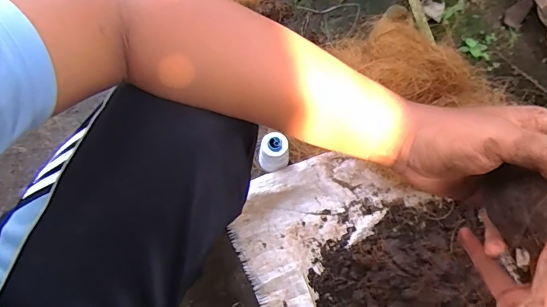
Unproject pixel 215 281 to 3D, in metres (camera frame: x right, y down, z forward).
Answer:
(-0.107, 0.235, 0.752)

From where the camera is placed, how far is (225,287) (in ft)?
2.464

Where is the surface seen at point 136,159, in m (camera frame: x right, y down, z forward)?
(-0.124, 0.006, 0.370)

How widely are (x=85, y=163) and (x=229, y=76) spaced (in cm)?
17.4

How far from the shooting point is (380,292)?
0.732 meters

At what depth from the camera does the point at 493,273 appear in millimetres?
324

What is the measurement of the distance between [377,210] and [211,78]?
57.7 cm

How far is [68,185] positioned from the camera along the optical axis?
15.00 inches

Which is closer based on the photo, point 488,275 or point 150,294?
point 488,275

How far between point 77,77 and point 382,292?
2.056 feet

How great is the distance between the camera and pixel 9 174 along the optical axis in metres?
0.836

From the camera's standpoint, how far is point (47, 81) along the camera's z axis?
271mm

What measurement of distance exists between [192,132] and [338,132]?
0.131 metres

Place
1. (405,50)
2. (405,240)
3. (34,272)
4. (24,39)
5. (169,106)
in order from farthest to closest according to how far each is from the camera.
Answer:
1. (405,240)
2. (405,50)
3. (34,272)
4. (169,106)
5. (24,39)

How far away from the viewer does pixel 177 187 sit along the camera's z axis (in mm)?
376

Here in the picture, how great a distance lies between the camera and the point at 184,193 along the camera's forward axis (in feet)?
1.240

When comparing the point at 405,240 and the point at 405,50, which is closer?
the point at 405,50

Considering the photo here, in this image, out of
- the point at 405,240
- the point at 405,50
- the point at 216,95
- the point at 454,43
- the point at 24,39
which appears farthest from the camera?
the point at 454,43

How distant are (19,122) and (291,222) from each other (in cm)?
58.4

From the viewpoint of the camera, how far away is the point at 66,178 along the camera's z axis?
1.250 ft

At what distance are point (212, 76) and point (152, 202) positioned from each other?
14.3 centimetres

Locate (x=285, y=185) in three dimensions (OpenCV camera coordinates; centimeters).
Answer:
(2.3, 6.1, 77.7)

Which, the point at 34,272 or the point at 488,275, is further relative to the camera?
the point at 34,272
